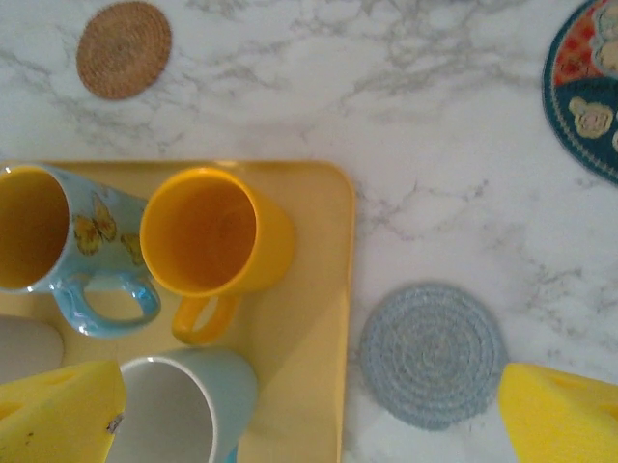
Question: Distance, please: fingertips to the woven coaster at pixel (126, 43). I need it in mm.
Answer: about 414 millimetres

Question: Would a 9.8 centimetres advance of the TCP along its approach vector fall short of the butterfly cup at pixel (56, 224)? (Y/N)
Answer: Y

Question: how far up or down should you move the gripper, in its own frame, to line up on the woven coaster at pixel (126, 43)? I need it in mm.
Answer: up by 89 millimetres

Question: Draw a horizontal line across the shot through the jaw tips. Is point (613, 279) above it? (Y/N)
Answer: Y

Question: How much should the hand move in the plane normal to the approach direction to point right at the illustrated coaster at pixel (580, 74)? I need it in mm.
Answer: right by 208 millimetres and up by 63 millimetres

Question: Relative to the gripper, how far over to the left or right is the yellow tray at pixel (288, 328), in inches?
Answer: left by 0.8 inches

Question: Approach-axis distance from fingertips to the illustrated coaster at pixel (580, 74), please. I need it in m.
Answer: about 0.250 metres

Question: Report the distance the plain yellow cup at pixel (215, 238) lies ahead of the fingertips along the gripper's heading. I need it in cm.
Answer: about 22.3 centimetres

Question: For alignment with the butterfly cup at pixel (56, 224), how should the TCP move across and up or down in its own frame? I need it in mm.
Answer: left by 209 millimetres and down by 49 millimetres

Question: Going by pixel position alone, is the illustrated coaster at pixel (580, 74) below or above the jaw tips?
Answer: above

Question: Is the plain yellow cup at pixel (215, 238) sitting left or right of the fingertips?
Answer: left

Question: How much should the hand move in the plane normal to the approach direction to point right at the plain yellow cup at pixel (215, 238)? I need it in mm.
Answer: left by 82 millimetres and down by 67 millimetres

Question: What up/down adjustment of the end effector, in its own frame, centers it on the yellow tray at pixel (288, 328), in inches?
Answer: down by 5.0 inches

